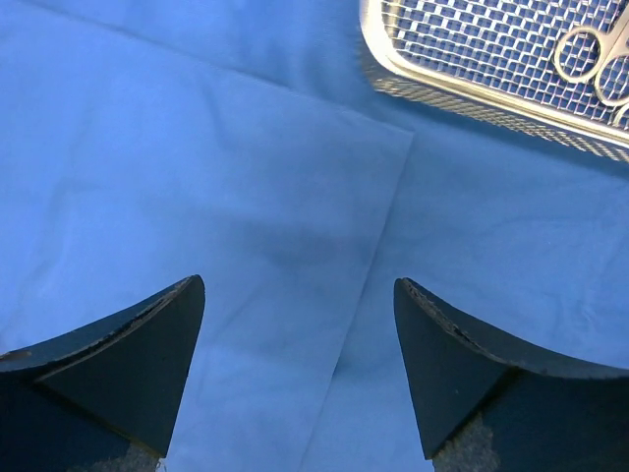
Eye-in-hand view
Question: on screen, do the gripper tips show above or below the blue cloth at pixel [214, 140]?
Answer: below

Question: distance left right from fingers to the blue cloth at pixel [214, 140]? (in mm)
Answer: left by 52 millimetres

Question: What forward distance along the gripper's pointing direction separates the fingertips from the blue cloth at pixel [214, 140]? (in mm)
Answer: roughly 99 millimetres

